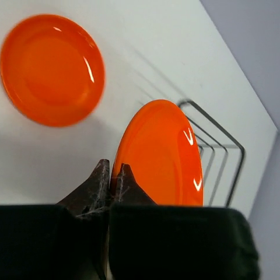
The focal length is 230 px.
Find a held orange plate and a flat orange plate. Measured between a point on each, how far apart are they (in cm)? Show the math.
Held orange plate: at (163, 157), depth ≈ 19.6 cm
Flat orange plate: at (52, 69), depth ≈ 32.2 cm
Offset across the image ≈ 17.8 cm
Depth offset = 32.2 - 19.6 = 12.6 cm
Straight-line distance = √(offset across the image² + depth offset²) = √(17.8² + 12.6²) = 21.8 cm
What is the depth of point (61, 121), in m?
0.335
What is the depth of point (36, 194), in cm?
33.8
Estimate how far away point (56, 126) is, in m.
0.330
